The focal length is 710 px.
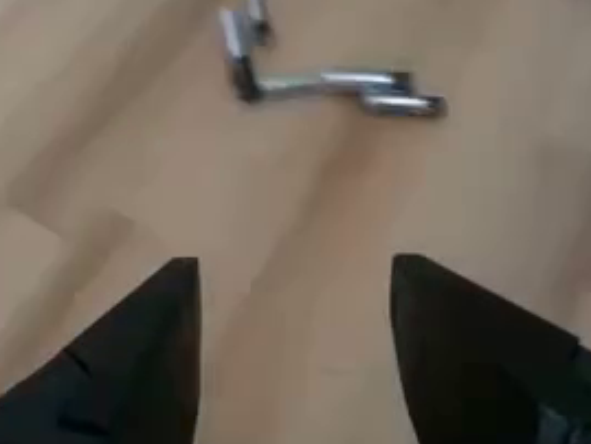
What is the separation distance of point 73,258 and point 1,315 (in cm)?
4.4

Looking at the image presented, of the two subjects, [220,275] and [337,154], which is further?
[337,154]

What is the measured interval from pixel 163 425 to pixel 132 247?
0.936ft

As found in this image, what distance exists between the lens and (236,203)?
36.8 centimetres

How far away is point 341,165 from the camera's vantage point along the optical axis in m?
0.383

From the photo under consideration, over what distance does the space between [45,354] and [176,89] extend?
164 millimetres

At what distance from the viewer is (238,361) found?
1.085 feet

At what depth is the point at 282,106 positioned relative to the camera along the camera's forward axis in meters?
0.399

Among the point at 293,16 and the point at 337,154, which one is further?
the point at 293,16

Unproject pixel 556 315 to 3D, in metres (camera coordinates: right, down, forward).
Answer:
(0.121, 0.043, 0.351)

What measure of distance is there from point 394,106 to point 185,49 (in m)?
0.127

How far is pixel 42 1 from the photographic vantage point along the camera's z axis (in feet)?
1.398

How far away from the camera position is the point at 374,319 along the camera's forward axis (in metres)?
0.345

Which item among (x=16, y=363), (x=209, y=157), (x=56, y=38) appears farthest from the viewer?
(x=56, y=38)

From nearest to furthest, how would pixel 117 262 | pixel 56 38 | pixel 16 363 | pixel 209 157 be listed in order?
pixel 16 363
pixel 117 262
pixel 209 157
pixel 56 38

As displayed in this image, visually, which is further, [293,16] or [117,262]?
[293,16]

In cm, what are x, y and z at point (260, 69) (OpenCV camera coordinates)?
(-2.1, -8.9, 41.0)

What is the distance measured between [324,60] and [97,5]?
146 millimetres

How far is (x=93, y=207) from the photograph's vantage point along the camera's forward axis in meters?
0.362

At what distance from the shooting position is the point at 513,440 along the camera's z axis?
2.86 inches

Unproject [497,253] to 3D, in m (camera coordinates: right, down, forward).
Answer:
(0.098, 0.015, 0.364)

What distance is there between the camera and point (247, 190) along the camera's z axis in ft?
1.221

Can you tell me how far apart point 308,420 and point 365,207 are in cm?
11.1
